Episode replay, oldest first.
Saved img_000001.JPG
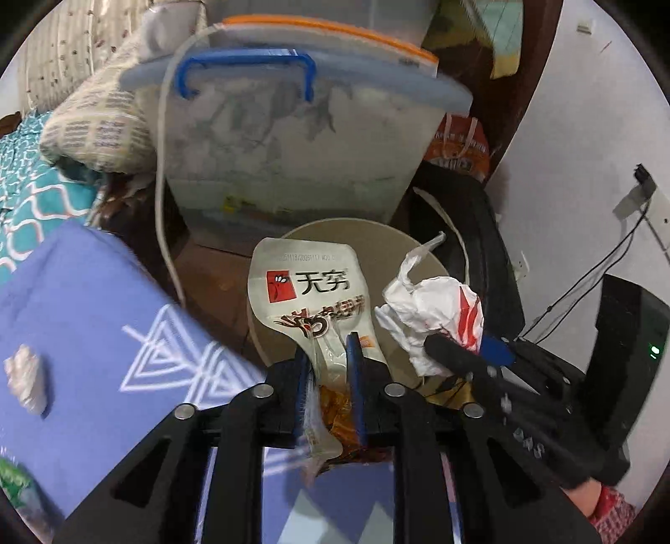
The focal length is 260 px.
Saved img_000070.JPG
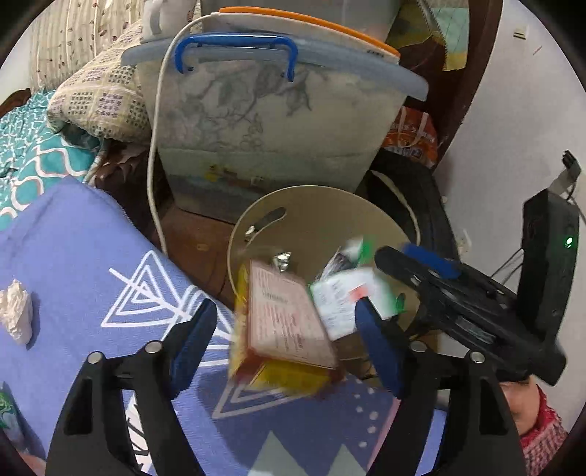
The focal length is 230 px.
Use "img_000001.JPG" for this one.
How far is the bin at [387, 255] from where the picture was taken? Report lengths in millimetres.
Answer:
301 millimetres.
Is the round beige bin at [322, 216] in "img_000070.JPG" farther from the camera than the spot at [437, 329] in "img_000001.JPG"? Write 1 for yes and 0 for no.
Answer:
1
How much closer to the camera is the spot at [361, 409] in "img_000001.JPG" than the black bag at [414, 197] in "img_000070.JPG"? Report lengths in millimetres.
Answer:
529 millimetres.
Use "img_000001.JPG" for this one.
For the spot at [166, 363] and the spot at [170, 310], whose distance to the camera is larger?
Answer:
The spot at [170, 310].
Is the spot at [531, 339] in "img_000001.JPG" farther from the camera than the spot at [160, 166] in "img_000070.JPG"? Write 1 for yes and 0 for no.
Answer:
1
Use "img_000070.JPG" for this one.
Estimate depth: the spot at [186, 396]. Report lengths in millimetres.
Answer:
118 millimetres.
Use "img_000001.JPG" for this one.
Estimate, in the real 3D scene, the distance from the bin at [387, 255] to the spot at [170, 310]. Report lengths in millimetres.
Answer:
241 millimetres.
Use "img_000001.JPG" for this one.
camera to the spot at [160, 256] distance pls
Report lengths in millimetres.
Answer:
439 millimetres.
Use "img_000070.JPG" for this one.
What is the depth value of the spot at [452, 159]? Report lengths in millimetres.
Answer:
753 millimetres.
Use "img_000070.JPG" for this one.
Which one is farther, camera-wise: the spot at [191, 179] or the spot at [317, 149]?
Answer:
The spot at [191, 179].
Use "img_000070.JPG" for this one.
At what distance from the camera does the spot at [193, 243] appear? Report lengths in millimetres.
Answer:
458 millimetres.
